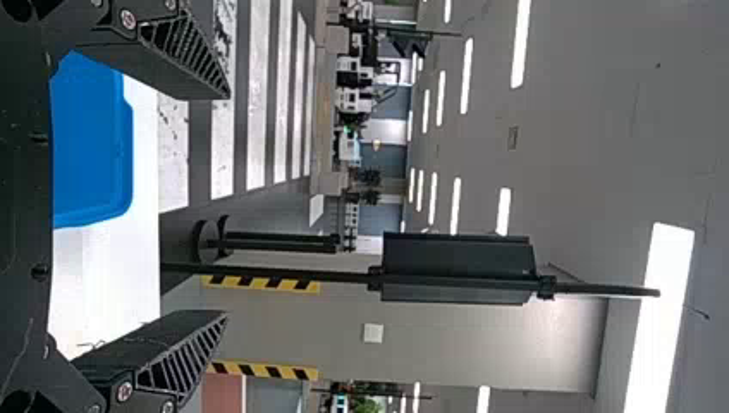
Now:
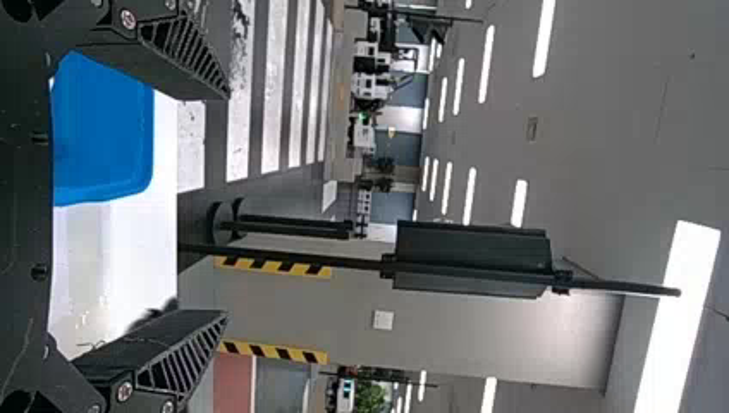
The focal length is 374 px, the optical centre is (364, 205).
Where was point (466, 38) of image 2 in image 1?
[446, 52]
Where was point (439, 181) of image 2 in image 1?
[425, 192]
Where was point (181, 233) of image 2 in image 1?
[164, 253]
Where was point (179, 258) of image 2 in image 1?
[162, 279]
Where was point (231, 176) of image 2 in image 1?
[216, 193]
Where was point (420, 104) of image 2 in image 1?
[404, 116]
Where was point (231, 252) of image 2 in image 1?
[217, 270]
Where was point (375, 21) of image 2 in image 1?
[357, 37]
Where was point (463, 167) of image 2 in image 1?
[448, 178]
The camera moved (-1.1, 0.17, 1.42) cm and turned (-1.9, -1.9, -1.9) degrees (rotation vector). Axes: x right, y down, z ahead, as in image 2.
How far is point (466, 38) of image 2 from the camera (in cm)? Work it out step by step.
Match in image 1: (446, 52)
Lens distortion: small
Corrected for the turn = (446, 52) rotated by (1.9, 1.9, 1.9) degrees = (466, 39)
Parallax in y = 39 - 38 = 1 px, too small to triangulate
Depth by eye ≈ 801.0 cm
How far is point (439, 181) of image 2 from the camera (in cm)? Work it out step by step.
Match in image 1: (425, 192)
Lens distortion: small
Corrected for the turn = (425, 192) rotated by (1.9, 1.9, 1.9) degrees = (439, 182)
Parallax in y = 182 - 181 = 1 px, too small to triangulate
Depth by eye ≈ 920.9 cm
